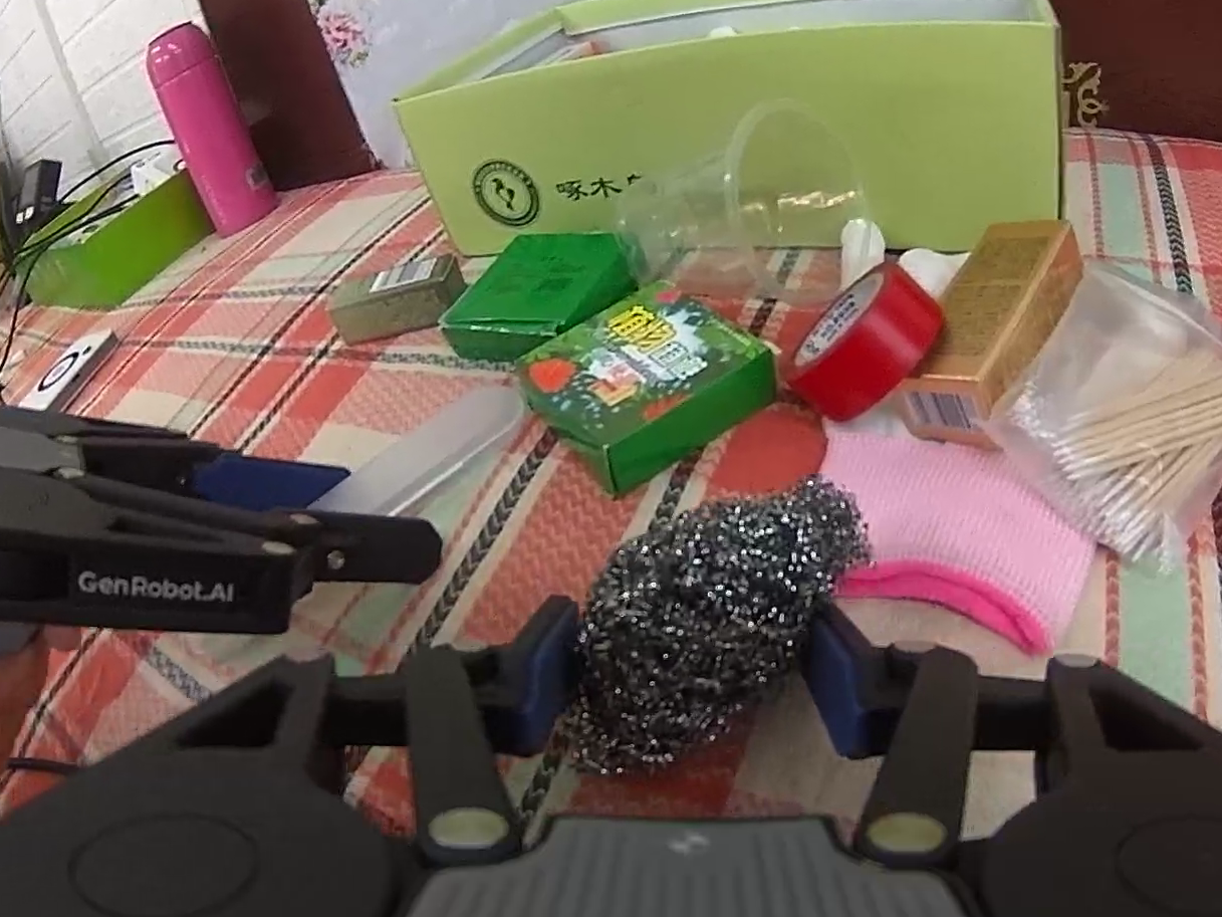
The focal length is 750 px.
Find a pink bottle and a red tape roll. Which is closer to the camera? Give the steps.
Pink bottle: pixel (190, 83), depth ≈ 46.9 cm
Red tape roll: pixel (876, 332), depth ≈ 18.7 cm
Depths: 18.7 < 46.9
Answer: red tape roll
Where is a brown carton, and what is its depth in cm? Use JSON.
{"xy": [1004, 305], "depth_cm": 19.0}
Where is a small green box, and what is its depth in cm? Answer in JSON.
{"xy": [647, 383], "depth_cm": 21.8}
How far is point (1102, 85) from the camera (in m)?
0.32
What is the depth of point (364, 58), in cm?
46.8
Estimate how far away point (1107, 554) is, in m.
0.16
